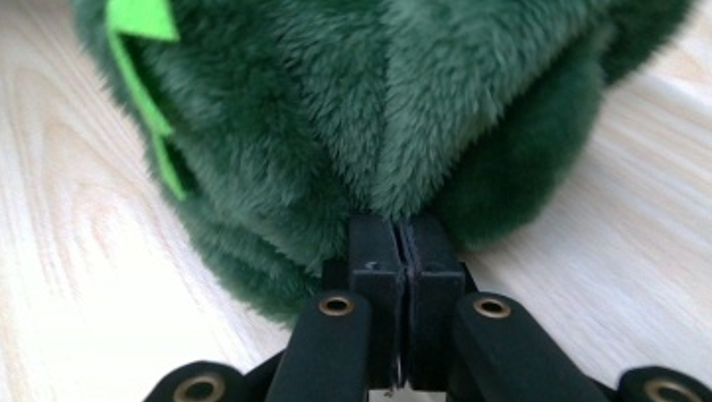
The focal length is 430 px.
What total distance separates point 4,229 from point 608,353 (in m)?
0.184

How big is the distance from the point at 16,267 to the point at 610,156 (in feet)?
0.602

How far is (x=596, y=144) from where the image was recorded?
0.123 meters

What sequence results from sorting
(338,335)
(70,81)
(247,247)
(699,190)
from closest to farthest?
1. (338,335)
2. (247,247)
3. (699,190)
4. (70,81)

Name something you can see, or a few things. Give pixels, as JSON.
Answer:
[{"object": "fur", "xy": [393, 87]}]

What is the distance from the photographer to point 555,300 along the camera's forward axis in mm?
106

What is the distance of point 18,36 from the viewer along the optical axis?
0.191 m

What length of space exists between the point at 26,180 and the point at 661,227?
0.201m

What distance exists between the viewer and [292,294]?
0.094m

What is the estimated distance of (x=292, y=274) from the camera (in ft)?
0.304

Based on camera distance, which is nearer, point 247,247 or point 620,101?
point 247,247

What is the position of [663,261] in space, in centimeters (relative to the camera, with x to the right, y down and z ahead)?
(7.5, 1.5, 10.6)

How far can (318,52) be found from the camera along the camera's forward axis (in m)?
0.078

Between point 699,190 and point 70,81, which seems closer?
point 699,190

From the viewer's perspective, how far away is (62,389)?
113 mm

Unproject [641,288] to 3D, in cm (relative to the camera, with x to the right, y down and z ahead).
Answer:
(6.9, 2.1, 10.4)

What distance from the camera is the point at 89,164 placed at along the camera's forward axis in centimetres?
14.9
